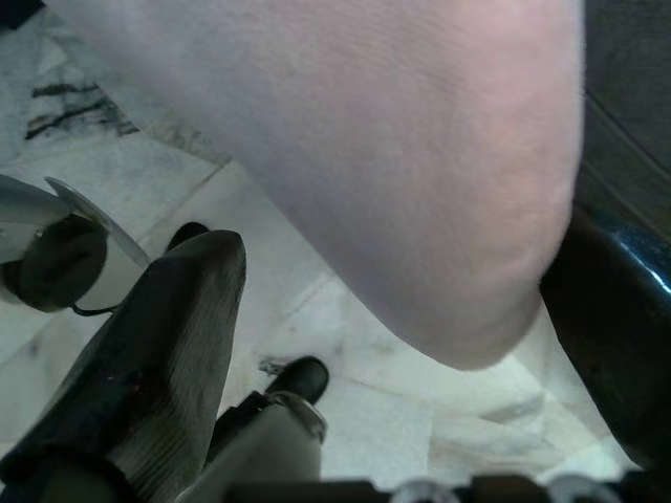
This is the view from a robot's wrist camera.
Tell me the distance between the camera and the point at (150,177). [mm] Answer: 654 millimeters
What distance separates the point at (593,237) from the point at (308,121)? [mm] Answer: 51 millimeters
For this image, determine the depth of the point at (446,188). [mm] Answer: 64 millimeters
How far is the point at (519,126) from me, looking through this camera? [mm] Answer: 62 millimeters
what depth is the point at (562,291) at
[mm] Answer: 79 millimeters
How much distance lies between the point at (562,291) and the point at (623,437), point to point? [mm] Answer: 26 millimeters
